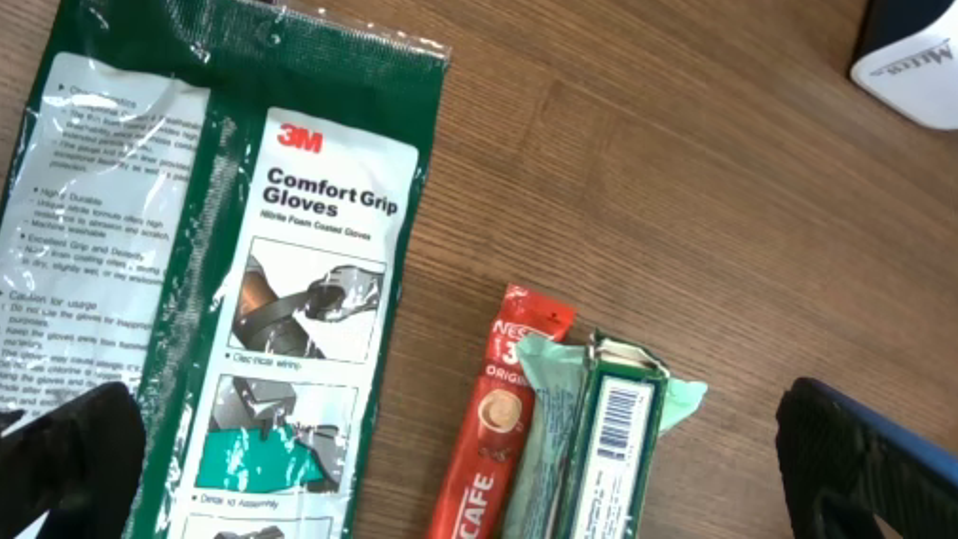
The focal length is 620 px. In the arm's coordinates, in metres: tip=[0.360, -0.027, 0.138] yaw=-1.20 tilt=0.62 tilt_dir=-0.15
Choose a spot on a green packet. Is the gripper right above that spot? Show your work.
Green packet: pixel (221, 162)
Where the gripper would land: (335, 318)
Gap right in the picture: about -0.040 m
Gap up in the picture: about 0.054 m
Picture right, in the arm's axes = (cos(yaw), sin(yaw)) = (cos(-1.20), sin(-1.20)) = (0.362, -0.932)
Picture up, in the arm's axes = (-sin(yaw), cos(yaw)) = (0.932, 0.362)
Move = gap right * picture right + gap up * picture up = -0.040 * (0.362, -0.932) + 0.054 * (0.932, 0.362) = (0.036, 0.057) m
New position = tip + move = (0.360, -0.027) + (0.036, 0.057) = (0.396, 0.030) m
Distance to move = sqrt(0.036^2 + 0.057^2) = 0.067 m
Lined up (within 0.02 m)? 0.067 >= 0.02, so no
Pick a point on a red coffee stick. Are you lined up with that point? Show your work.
Red coffee stick: pixel (532, 314)
Where the gripper would land: (335, 318)
Gap right in the picture: about 0.081 m
Gap up in the picture: about -0.001 m
Picture right, in the arm's axes = (cos(yaw), sin(yaw)) = (cos(-1.20), sin(-1.20)) = (0.362, -0.932)
Picture up, in the arm's axes = (-sin(yaw), cos(yaw)) = (0.932, 0.362)
Move = gap right * picture right + gap up * picture up = 0.081 * (0.362, -0.932) + (-0.001) * (0.932, 0.362) = (0.028, -0.076) m
New position = tip + move = (0.360, -0.027) + (0.028, -0.076) = (0.388, -0.103) m
Distance to move = sqrt(0.028^2 + (-0.076)^2) = 0.081 m
Lined up (within 0.02 m)? 0.081 >= 0.02, so no
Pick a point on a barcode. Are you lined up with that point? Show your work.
Barcode: pixel (621, 399)
Where the gripper would land: (335, 318)
Gap right in the picture: about 0.086 m
Gap up in the picture: about -0.023 m
Picture right, in the arm's axes = (cos(yaw), sin(yaw)) = (cos(-1.20), sin(-1.20)) = (0.362, -0.932)
Picture up, in the arm's axes = (-sin(yaw), cos(yaw)) = (0.932, 0.362)
Move = gap right * picture right + gap up * picture up = 0.086 * (0.362, -0.932) + (-0.023) * (0.932, 0.362) = (0.010, -0.088) m
New position = tip + move = (0.360, -0.027) + (0.010, -0.088) = (0.370, -0.115) m
Distance to move = sqrt(0.010^2 + (-0.088)^2) = 0.089 m
Lined up (within 0.02 m)? 0.089 >= 0.02, so no
